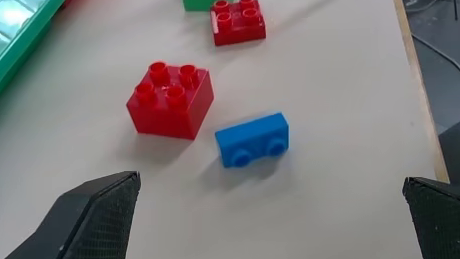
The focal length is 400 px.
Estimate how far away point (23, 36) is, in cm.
21.5
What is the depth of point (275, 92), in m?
0.207
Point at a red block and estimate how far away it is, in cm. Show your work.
Position in the image: (169, 105)
Endpoints: (132, 95), (209, 104)
Span in the image = sqrt((209 - 132)^2 + (104 - 95)^2) = 78 px
Physical span ≈ 3.9 cm
Distance from the camera = focal length * physical span / span in the image = 400 * 3.9 / 78 = 20.0 cm
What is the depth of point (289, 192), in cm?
16.7
